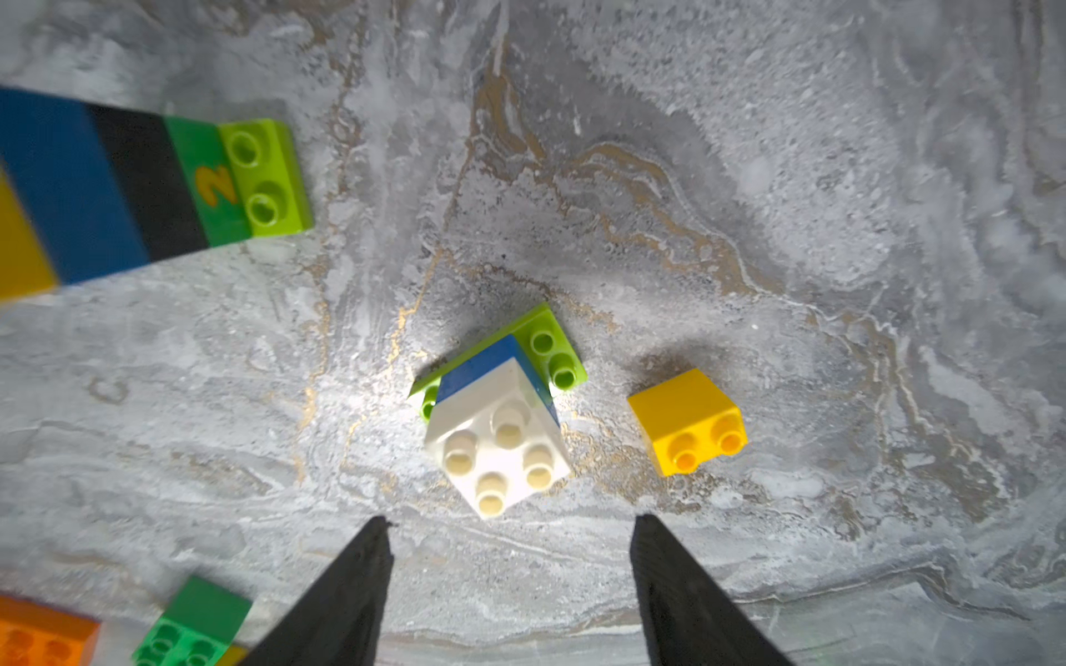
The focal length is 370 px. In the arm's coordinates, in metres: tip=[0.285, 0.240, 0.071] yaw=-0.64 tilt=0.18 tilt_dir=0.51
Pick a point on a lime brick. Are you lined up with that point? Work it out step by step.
Lime brick: pixel (257, 142)
Where the gripper would land: (515, 495)
Offset right in the image ≈ -0.074 m
Offset up in the image ≈ 0.092 m
Image right, in the arm's axes = (cos(yaw), sin(yaw)) = (cos(-0.64), sin(-0.64)) = (0.802, -0.597)
Image up, in the arm's axes = (-sin(yaw), cos(yaw)) = (0.597, 0.802)
Move = offset right * image right + offset up * image up = -0.074 * (0.802, -0.597) + 0.092 * (0.597, 0.802) = (-0.004, 0.118) m
New position = tip + move = (0.285, 0.240) + (-0.004, 0.118) = (0.281, 0.358) m
Distance to move = sqrt((-0.004)^2 + 0.118^2) = 0.118 m
Lined up (within 0.02 m)? 0.118 >= 0.02, so no
